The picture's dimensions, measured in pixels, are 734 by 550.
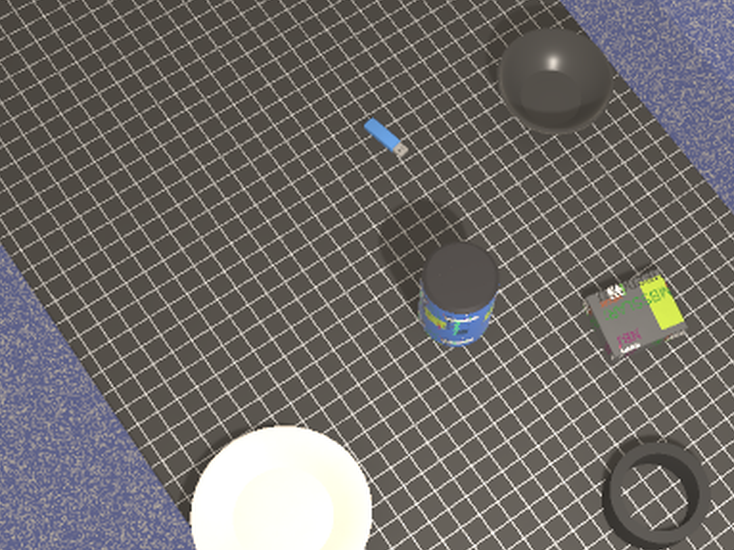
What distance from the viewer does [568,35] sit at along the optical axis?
1.340 meters

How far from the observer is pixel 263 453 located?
1206mm

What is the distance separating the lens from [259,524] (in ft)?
3.901

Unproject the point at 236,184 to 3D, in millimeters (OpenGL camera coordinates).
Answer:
(-135, 93, -1322)

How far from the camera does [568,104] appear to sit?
134.9 cm

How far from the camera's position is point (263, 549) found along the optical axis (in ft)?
3.872

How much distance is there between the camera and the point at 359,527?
1.173m

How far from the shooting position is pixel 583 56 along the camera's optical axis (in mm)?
1348

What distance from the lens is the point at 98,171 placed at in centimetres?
132.8
